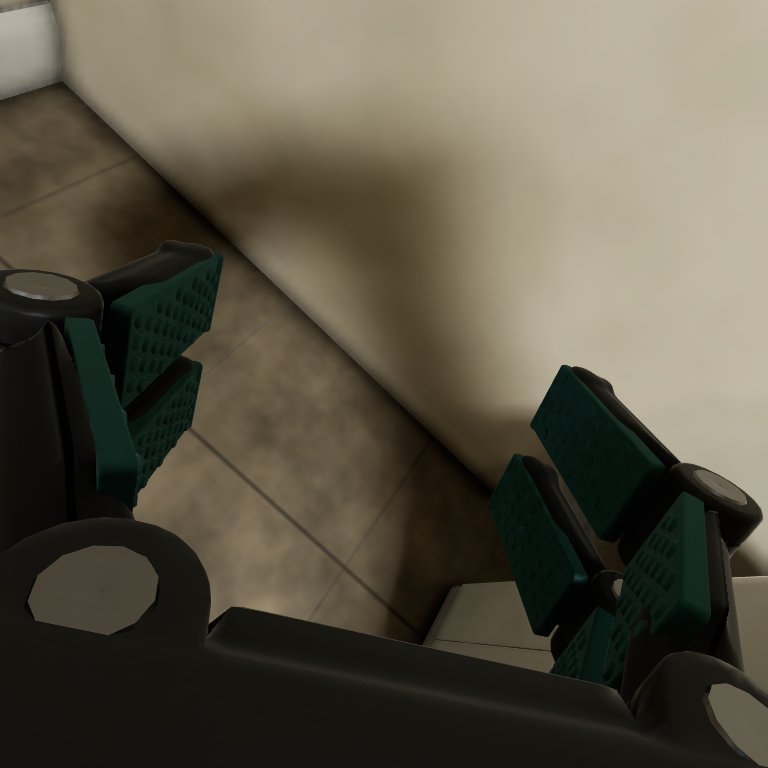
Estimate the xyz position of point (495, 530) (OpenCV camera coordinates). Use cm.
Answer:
(19.0, 24.9, 84.1)

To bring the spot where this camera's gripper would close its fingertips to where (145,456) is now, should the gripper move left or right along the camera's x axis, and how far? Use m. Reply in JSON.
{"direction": "left", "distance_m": 0.048}

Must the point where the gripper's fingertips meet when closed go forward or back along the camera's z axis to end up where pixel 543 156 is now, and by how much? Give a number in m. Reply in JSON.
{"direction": "forward", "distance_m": 0.336}

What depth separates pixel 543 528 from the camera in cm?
11.9

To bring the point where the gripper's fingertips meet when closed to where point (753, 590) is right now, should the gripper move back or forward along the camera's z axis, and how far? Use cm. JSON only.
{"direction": "forward", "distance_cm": 26.5}

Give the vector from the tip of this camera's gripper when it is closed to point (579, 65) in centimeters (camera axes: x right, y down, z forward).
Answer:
(16.3, -26.7, 27.6)

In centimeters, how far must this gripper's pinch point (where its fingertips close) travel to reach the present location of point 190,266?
5.5

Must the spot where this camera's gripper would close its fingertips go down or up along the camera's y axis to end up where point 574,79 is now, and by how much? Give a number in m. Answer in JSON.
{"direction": "up", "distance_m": 0.261}

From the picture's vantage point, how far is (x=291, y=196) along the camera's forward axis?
2.202 ft

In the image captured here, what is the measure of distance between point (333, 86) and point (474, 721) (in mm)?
610

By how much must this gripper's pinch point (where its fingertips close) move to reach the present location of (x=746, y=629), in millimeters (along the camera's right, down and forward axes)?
(278, 180, 247)

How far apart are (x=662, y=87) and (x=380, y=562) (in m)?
0.639

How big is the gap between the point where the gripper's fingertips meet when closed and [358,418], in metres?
0.672

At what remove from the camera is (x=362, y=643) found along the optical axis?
43 millimetres

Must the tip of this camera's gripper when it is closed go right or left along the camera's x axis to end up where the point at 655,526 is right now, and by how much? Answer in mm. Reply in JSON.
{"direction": "right", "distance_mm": 54}

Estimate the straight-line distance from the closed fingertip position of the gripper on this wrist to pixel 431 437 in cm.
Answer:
73.2

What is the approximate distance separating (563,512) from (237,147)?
0.690 metres

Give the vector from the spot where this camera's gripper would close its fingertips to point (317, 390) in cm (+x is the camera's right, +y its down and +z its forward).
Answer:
(-10.2, 0.4, 65.3)

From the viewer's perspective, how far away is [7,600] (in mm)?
33

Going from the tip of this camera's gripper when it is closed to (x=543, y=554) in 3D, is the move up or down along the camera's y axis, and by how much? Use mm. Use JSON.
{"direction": "down", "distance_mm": 34}
